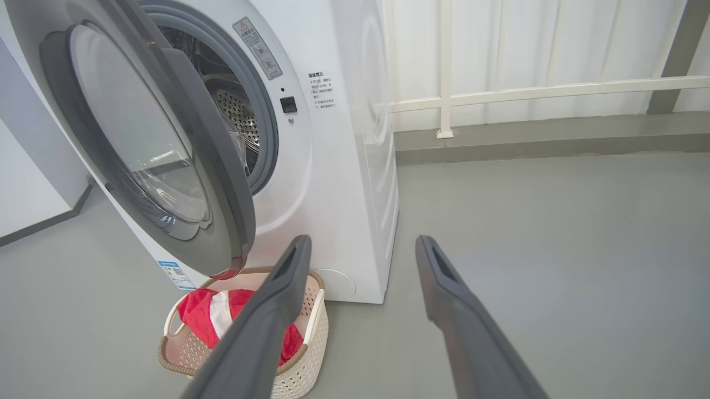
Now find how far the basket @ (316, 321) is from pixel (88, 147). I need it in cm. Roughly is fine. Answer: 50 cm.
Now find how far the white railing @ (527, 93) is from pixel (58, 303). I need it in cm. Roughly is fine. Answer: 171 cm.
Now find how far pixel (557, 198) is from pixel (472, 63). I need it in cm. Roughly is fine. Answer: 57 cm.
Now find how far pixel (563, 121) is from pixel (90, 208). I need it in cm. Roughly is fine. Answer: 233 cm.
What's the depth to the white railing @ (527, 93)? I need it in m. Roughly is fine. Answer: 0.98 m.
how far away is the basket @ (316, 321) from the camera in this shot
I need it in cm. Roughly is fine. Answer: 44 cm.
